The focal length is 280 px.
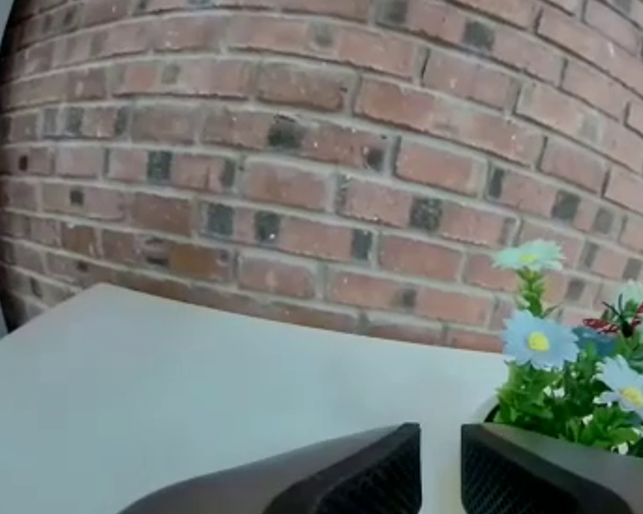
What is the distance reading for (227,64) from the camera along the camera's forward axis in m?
0.345

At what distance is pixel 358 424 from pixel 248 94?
38.4 centimetres

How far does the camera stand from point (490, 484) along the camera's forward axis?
0.198 ft

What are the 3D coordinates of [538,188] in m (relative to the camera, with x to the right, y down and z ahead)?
(0.273, -0.101, 0.295)

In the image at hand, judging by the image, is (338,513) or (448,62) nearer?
(338,513)

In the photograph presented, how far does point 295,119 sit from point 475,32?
24.2 cm

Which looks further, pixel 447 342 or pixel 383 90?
pixel 447 342

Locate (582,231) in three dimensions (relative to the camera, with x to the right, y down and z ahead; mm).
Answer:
(360, -48, 290)

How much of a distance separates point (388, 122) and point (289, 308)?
0.897ft

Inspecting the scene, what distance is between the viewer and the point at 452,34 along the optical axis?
277 millimetres

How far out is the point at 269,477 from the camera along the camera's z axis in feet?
0.205

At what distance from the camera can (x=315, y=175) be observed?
0.356 m

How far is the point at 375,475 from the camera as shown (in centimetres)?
6.6

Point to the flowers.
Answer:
[604, 370]

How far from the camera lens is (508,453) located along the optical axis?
0.056 meters

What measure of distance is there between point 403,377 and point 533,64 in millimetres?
425

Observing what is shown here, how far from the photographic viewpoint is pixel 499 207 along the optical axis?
0.314 metres

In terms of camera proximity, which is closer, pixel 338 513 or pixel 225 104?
pixel 338 513
